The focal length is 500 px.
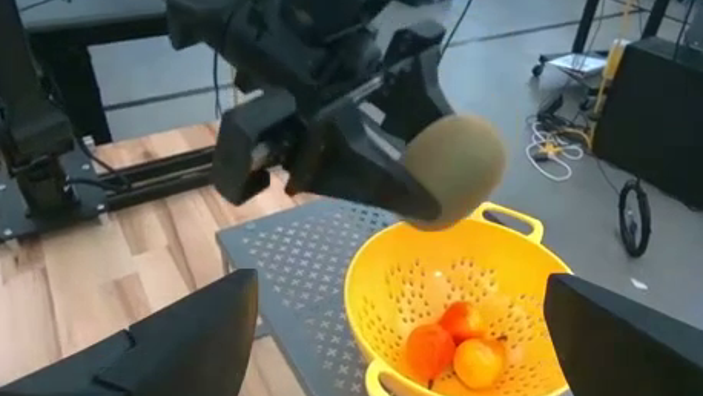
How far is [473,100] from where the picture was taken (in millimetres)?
3043

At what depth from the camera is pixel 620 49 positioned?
247.3 centimetres

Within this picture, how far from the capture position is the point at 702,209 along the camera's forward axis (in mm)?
2219

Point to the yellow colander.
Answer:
(399,303)

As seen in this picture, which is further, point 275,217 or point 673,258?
point 673,258

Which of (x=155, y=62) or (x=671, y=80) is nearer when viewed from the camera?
(x=671, y=80)

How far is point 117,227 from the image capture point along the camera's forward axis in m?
0.67

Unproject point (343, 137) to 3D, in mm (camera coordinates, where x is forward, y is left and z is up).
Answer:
(241, 4, 29)

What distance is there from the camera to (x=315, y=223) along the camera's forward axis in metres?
0.46

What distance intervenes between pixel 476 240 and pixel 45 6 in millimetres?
959

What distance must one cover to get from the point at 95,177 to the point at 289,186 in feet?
1.78

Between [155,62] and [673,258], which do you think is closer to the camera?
[673,258]

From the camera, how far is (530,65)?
3.52 m

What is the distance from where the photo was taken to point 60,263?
615mm

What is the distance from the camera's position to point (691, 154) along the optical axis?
2.16 meters

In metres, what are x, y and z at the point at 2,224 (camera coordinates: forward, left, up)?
(0.630, 0.439, -0.034)

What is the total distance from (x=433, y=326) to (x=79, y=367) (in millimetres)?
289

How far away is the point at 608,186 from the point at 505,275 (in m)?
2.30
